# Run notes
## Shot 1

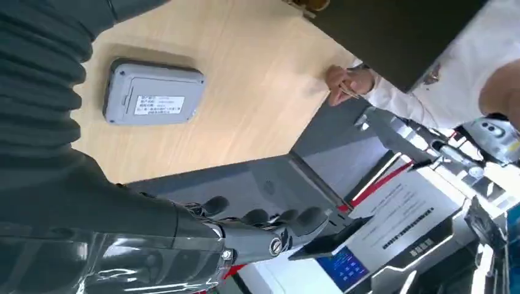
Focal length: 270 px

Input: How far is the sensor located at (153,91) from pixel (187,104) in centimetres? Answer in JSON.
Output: {"value_cm": 6.2}
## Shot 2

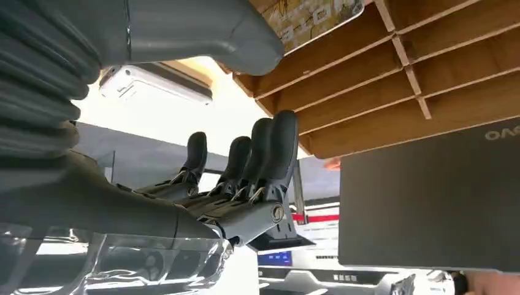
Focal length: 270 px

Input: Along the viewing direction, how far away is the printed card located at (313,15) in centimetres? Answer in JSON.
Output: {"value_cm": 12.9}
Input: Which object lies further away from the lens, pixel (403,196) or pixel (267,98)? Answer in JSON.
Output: {"value": "pixel (403,196)"}
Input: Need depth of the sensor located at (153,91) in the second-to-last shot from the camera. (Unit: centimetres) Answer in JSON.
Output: {"value_cm": 33.4}
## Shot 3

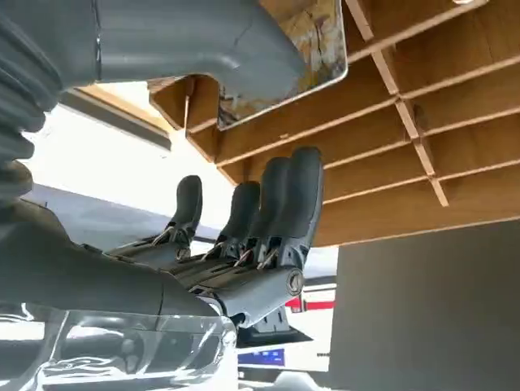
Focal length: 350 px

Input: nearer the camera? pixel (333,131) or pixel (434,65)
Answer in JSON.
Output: {"value": "pixel (434,65)"}
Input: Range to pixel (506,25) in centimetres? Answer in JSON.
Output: {"value_cm": 12.8}
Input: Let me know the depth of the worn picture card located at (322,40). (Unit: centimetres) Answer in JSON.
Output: {"value_cm": 11.8}
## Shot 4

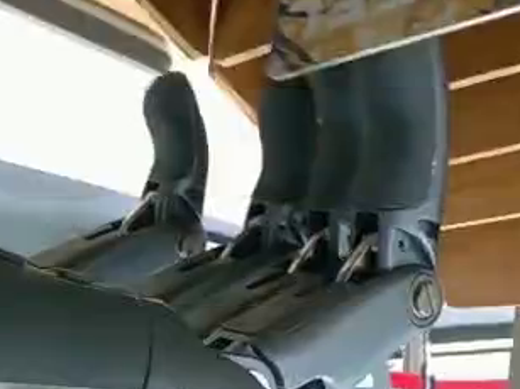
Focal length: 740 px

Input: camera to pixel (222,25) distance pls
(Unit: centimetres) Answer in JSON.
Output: {"value_cm": 18.3}
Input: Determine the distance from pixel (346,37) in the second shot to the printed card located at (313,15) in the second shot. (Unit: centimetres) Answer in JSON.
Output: {"value_cm": 4.9}
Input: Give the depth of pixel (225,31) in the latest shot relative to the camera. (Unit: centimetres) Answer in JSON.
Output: {"value_cm": 18.2}
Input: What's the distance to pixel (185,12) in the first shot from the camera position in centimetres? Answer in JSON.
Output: {"value_cm": 31.1}
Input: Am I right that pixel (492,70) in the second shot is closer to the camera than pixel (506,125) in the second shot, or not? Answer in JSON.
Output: {"value": true}
